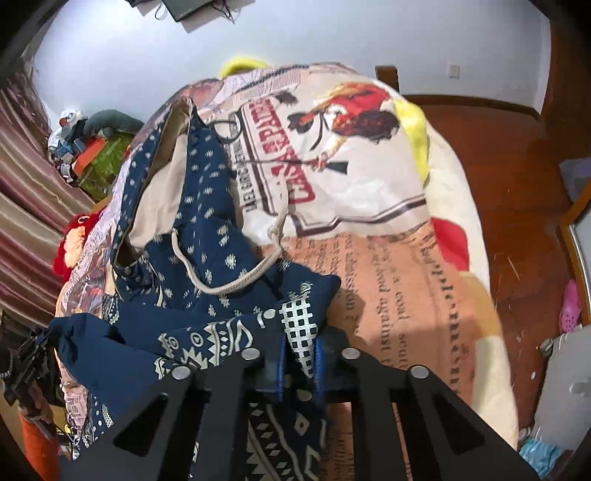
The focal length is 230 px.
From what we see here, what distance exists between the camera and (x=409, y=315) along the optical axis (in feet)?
0.420

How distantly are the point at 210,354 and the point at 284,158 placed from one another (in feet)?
0.781

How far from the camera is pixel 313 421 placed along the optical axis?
0.294ft

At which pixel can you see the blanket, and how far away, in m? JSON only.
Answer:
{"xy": [424, 296], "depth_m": 0.135}

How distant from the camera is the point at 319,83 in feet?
1.049

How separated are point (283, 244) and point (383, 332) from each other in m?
0.113

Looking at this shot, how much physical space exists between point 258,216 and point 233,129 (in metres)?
0.183

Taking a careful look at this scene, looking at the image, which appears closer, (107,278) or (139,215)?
(139,215)

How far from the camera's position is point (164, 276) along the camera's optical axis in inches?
7.79

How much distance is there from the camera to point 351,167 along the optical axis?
0.239 m

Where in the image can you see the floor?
(517, 155)

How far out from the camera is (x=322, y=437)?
0.087 metres

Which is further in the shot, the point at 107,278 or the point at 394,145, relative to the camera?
the point at 107,278

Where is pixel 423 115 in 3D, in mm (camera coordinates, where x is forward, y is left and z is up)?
(259, -189, 202)

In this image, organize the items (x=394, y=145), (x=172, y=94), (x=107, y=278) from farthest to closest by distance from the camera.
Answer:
(x=172, y=94) > (x=107, y=278) > (x=394, y=145)

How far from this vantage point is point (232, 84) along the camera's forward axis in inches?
17.99

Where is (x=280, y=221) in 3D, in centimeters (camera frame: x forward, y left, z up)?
(21.1, 1.7, 2.6)

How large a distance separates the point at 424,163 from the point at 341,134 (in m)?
0.115

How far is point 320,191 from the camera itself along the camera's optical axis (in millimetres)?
245
